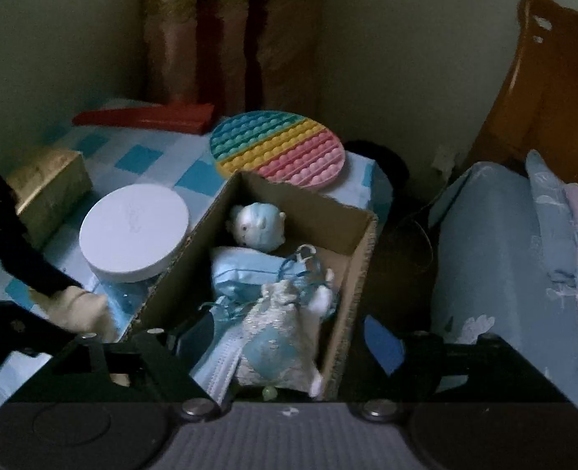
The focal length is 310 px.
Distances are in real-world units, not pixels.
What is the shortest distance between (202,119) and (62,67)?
0.31 metres

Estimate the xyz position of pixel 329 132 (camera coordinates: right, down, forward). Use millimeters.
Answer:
(62, -158, 459)

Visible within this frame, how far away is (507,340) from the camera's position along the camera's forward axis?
1.374ft

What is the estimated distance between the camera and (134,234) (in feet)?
0.71

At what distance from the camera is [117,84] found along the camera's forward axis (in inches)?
21.41

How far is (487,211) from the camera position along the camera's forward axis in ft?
2.18

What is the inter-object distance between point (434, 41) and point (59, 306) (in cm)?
106.5

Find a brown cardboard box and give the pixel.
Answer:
(359, 247)

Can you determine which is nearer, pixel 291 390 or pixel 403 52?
pixel 291 390

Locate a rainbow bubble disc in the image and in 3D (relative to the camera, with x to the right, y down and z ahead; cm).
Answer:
[277,148], at (-1.5, -11.8, 41.5)

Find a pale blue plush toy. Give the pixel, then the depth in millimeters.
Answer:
[257,226], 261 millimeters

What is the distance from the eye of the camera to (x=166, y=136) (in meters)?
0.42

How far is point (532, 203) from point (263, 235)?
0.82m

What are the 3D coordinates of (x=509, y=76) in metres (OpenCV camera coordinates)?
(0.637, -0.470, 0.647)

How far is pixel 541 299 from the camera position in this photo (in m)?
0.46

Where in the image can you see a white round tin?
(132, 234)

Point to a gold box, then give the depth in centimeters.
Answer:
(47, 184), 25.3 centimeters

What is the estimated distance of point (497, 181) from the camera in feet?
2.32

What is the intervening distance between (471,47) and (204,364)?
3.453 feet

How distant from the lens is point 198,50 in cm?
51.0

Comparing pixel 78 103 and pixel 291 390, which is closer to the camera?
pixel 291 390

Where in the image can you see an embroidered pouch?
(276, 334)
